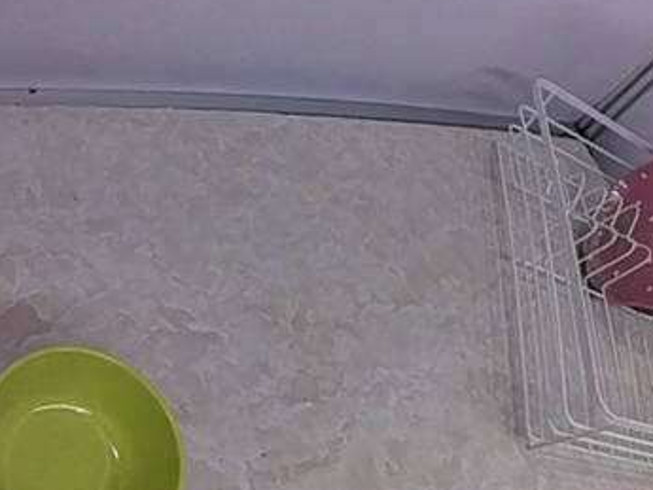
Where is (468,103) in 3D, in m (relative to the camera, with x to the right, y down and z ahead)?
(0.176, -0.178, 0.813)

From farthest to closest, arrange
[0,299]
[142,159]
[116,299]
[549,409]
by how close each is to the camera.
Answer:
[549,409], [142,159], [116,299], [0,299]

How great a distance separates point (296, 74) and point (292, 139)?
0.077 m

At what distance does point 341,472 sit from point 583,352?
32.7cm

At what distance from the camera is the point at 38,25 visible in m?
0.488

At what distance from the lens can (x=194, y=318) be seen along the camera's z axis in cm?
47.6

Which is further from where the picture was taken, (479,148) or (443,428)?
(479,148)

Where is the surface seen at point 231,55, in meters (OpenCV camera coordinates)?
(-0.090, -0.175, 0.605)

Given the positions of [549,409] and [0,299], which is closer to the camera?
[0,299]

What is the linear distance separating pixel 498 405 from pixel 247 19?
1.335 feet

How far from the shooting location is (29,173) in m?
0.475

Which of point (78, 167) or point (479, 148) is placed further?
point (479, 148)

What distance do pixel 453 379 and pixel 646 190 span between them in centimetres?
35.2

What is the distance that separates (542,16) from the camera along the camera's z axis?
2.327ft

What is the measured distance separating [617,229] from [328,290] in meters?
0.380

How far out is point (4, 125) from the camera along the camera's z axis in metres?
0.484

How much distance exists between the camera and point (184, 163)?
0.550 m

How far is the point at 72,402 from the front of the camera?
1.171 ft

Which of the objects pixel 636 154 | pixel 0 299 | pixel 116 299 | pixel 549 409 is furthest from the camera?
pixel 636 154

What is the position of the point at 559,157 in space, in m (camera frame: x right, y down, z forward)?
(0.309, -0.117, 0.851)

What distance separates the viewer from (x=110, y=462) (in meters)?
0.359

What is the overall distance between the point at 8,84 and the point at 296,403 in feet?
1.182

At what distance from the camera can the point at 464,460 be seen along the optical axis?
512mm
